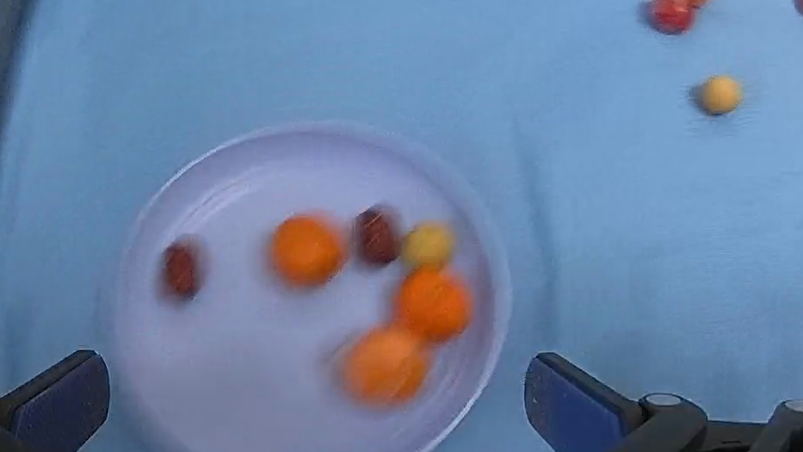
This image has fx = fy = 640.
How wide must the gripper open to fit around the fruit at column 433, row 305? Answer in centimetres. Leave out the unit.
3.8
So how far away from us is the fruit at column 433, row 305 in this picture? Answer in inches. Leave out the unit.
11.8
